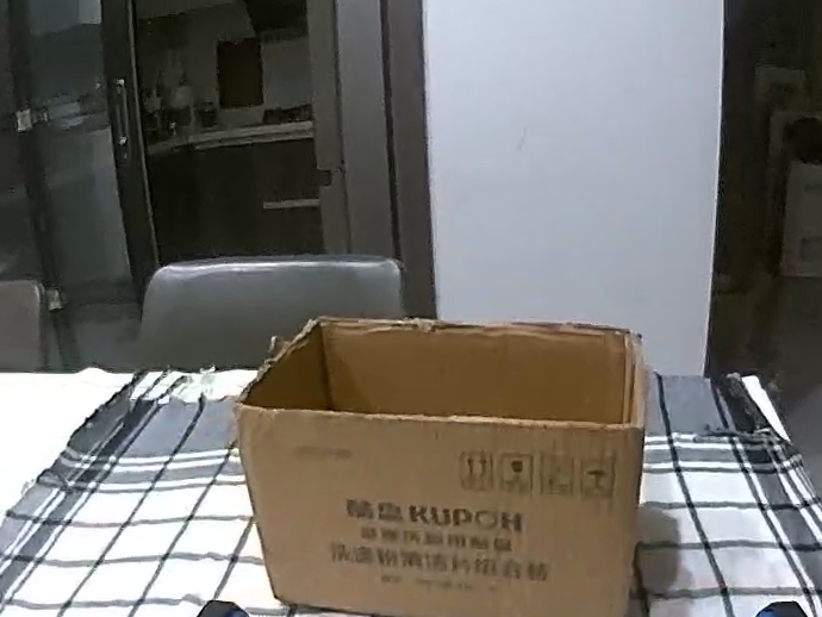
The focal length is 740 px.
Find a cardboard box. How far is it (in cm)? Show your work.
Pixel: (450, 472)
Endpoints: (243, 465), (641, 483)
Apparent size = √((641 − 243)² + (483 − 465)²) = 398 px
True size ≈ 23.0 cm
Distance from the camera = focal length × true size ÷ apparent size = 740 × 23.0 ÷ 398 = 42.8 cm
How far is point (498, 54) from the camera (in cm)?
133.3
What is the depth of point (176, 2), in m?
3.150
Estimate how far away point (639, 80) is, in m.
1.336
